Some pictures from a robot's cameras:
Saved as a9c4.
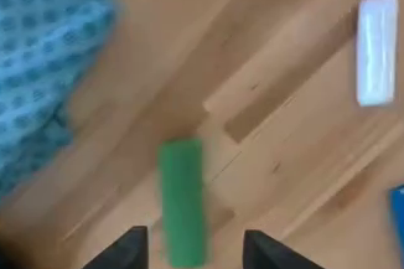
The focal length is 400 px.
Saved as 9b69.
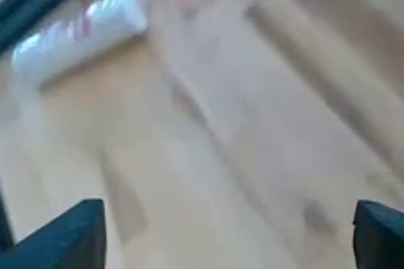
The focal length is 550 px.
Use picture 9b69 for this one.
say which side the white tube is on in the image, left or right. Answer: left
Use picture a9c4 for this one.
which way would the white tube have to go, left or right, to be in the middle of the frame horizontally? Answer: left
